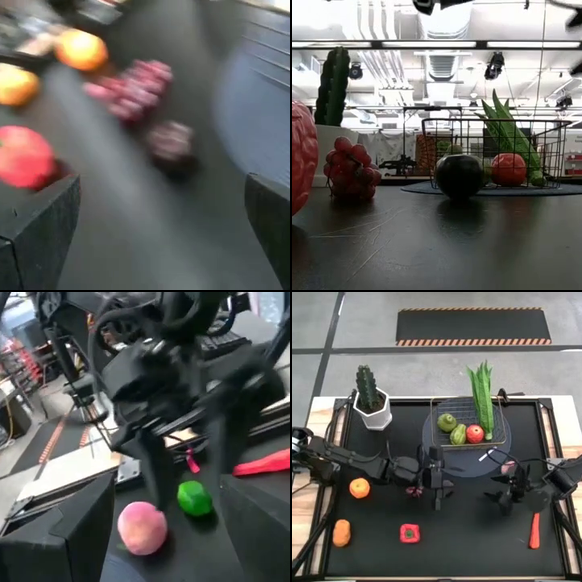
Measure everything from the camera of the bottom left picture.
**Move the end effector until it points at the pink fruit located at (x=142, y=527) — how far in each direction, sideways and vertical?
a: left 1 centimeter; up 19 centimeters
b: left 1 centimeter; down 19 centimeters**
b

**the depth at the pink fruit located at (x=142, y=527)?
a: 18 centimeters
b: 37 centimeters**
b

